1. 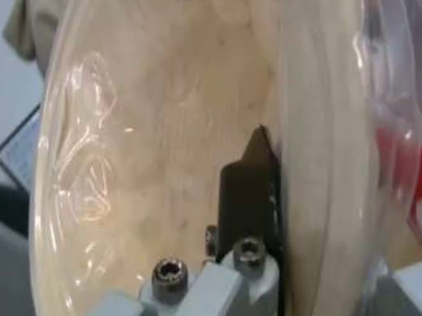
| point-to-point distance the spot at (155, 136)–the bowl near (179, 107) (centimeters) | 1.6 |
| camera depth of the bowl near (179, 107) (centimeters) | 19.0 |
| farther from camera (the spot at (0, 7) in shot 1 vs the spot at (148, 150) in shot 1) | spot at (0, 7) in shot 1 |
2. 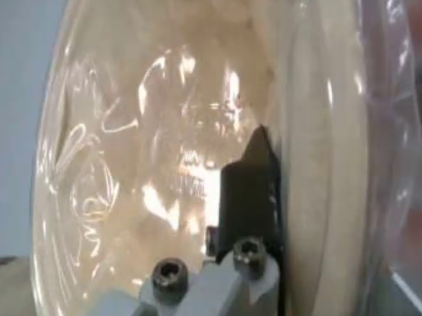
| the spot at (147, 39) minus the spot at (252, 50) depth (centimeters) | 3.1 |
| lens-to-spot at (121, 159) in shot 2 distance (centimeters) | 19.9 |
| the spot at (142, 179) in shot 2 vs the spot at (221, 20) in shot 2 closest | spot at (221, 20) in shot 2 |
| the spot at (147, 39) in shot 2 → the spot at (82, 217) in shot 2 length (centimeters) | 7.3 |
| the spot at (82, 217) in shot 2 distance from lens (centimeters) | 20.1 |
